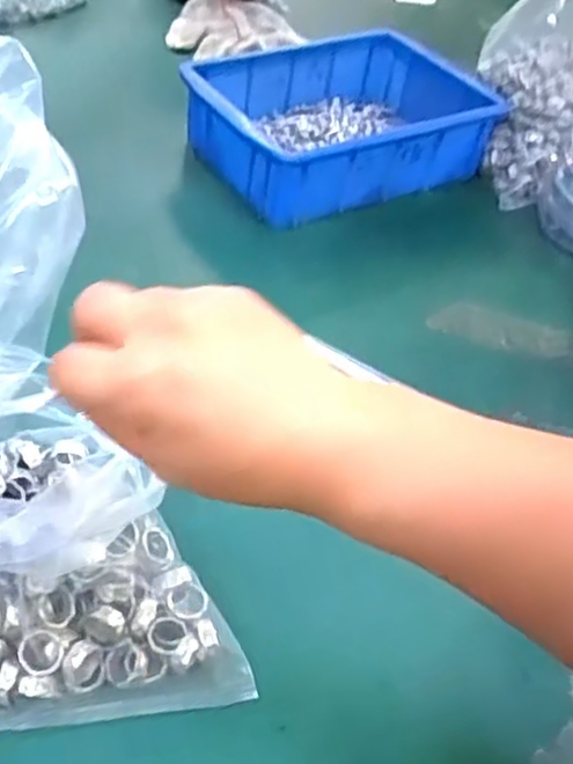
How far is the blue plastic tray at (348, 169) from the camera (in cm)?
69.8
